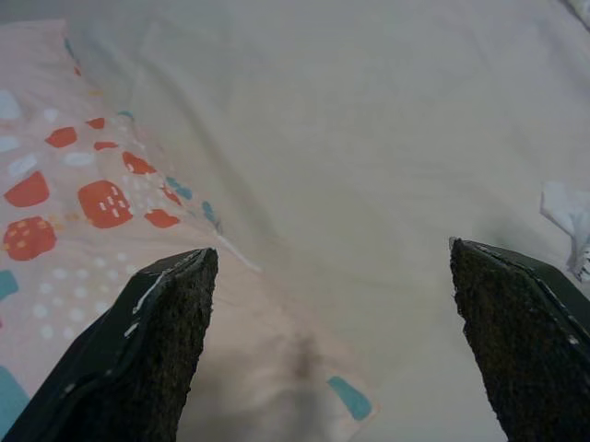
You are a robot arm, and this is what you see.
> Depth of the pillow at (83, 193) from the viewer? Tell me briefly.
27 centimeters or so.
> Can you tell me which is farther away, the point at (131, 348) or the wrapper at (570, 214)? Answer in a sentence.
The wrapper at (570, 214) is the farther one.
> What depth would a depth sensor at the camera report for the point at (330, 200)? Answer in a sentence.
Its depth is about 42 centimeters.
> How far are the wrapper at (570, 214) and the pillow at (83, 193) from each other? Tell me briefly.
Close to 45 centimeters.
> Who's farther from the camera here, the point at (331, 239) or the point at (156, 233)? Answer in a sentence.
The point at (331, 239), it's more distant.
